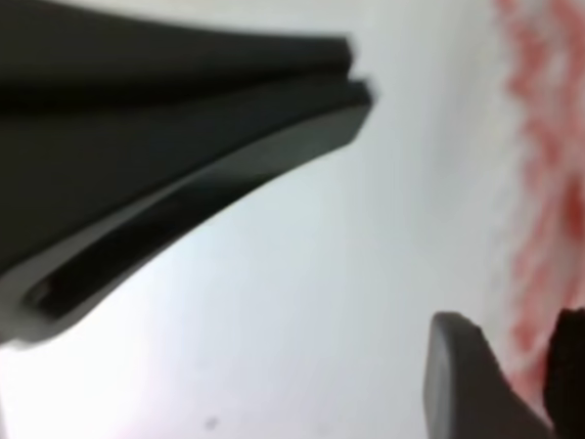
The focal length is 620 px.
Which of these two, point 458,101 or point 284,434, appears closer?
point 458,101

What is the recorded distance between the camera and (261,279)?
0.646ft

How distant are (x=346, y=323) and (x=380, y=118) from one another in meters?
0.060

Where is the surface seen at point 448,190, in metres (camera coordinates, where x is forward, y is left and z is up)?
(0.157, -0.039, 0.007)

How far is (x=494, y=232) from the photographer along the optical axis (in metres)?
0.154

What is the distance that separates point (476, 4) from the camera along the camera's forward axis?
0.478 ft

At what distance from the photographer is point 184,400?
0.753 ft

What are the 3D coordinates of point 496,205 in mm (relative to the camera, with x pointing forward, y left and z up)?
(152, -49, 3)

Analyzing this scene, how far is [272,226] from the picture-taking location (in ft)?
0.625

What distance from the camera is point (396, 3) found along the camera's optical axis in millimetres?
155

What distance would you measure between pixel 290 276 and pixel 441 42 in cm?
8.0

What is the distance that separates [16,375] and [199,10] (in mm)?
203

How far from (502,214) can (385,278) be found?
0.036 m

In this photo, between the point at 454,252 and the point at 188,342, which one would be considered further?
the point at 188,342

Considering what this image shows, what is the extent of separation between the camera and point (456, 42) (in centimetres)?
14.9

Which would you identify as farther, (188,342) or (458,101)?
(188,342)

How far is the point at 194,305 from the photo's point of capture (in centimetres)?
21.6

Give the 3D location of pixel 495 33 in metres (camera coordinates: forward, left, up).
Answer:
(0.145, -0.046, 0.042)

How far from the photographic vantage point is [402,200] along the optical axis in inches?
6.46

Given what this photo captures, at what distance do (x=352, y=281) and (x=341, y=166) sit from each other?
0.109 feet
